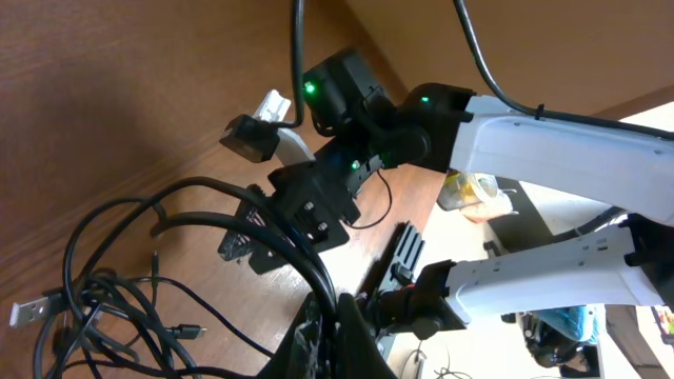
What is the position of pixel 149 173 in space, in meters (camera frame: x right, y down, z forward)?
(-0.222, -0.020, 0.401)

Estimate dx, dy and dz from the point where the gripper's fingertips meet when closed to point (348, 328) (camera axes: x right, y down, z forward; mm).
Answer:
(3, -5, -24)

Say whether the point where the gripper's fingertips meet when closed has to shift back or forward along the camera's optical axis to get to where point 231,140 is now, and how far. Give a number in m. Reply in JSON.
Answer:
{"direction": "forward", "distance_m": 0.213}

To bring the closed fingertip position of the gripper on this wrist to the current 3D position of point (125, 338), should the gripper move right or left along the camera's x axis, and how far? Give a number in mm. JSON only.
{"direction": "left", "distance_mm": 208}

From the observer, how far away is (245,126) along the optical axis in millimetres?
291

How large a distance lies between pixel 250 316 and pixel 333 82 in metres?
0.30

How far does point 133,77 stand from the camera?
1.395 ft

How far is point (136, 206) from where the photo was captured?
0.38 meters

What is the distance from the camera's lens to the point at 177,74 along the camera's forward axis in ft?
1.53

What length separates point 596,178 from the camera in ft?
0.87

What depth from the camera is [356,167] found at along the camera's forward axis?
0.34 meters

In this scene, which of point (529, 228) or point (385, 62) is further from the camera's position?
point (529, 228)

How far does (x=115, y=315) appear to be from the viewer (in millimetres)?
333

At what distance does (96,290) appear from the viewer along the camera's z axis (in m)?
0.32

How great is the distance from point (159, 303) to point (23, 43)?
31.2cm

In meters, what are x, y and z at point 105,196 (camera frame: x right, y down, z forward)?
(-0.248, 0.007, 0.363)

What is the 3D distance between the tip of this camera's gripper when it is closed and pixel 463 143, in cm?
23.7

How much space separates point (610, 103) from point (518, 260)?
56.3 centimetres

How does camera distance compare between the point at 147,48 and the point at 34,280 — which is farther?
the point at 147,48

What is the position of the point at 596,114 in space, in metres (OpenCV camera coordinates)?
(0.557, -0.164, 0.728)

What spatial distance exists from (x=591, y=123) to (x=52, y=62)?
21.04 inches

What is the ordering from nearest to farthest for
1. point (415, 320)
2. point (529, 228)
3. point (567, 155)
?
point (567, 155) → point (415, 320) → point (529, 228)

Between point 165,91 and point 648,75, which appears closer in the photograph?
point 165,91

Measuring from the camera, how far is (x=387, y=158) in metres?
0.32

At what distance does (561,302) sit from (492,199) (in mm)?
2269

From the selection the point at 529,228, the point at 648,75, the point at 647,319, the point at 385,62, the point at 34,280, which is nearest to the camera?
the point at 34,280

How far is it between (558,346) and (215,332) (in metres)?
2.75
